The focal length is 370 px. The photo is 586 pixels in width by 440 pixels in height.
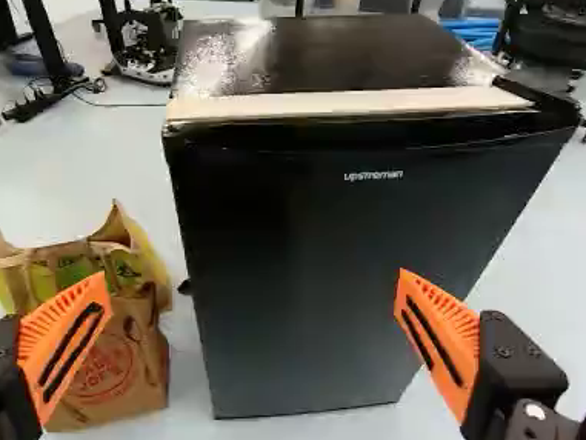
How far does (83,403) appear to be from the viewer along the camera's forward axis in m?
0.775

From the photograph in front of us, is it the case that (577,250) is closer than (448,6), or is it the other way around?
(577,250)

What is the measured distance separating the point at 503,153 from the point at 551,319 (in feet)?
3.162

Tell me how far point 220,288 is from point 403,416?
652 millimetres

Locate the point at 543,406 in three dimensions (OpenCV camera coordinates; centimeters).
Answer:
(7.5, 5.6, 12.1)

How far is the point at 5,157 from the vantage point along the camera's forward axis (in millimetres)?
1523

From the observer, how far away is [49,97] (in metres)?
1.836

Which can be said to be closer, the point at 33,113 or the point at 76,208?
the point at 76,208

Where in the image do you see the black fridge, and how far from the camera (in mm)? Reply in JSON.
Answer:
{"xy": [334, 250], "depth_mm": 499}

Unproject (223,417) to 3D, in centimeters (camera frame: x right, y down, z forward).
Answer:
(-16.3, 45.9, 85.9)

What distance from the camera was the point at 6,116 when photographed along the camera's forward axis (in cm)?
170.7

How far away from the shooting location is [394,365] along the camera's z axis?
775mm

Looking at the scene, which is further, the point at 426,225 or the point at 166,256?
the point at 166,256

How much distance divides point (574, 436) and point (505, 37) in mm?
2179

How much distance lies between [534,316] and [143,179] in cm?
143.4

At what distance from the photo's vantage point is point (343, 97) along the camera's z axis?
41.6 centimetres

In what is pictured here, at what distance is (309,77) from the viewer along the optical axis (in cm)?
45.3

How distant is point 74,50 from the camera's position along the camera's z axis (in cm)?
253.4
